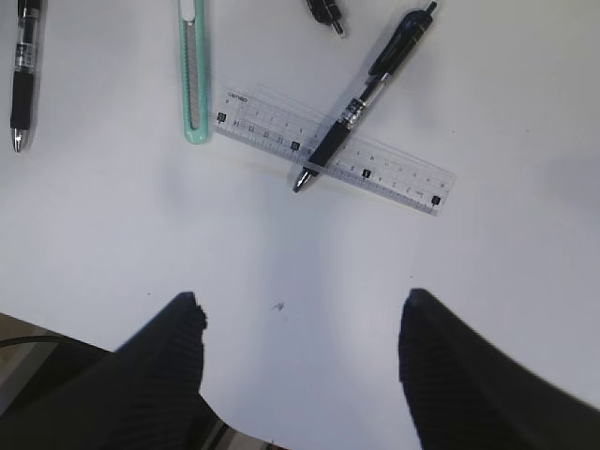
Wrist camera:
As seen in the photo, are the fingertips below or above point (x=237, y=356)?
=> above
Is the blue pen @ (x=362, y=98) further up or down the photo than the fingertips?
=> up
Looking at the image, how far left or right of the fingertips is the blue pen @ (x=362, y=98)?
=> 4.6 cm right
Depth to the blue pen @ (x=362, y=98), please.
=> 29.6 cm
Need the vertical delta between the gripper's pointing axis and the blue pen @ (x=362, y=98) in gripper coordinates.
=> 1.5 cm up
